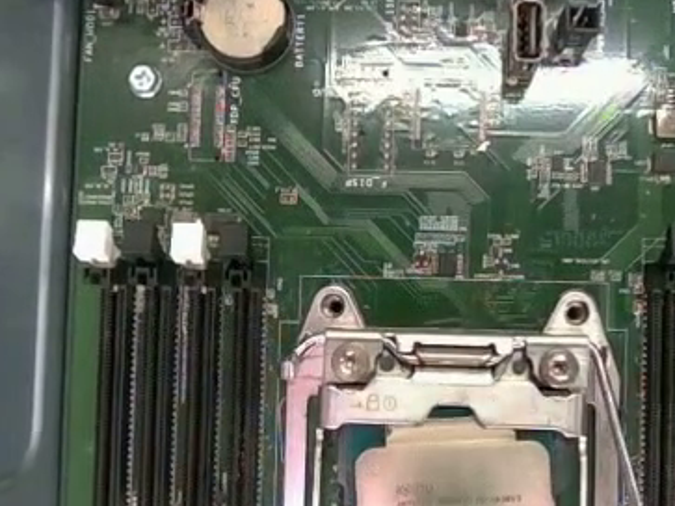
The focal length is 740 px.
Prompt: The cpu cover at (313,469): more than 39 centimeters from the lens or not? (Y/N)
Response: N

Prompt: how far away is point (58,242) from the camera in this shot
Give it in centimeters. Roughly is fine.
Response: Around 18 centimeters

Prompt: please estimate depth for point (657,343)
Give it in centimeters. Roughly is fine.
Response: Around 16 centimeters

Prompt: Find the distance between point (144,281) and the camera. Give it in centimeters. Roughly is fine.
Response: Around 17 centimeters

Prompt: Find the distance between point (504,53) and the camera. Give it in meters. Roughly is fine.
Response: Around 0.17 meters

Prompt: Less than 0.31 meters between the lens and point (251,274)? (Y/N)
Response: Y

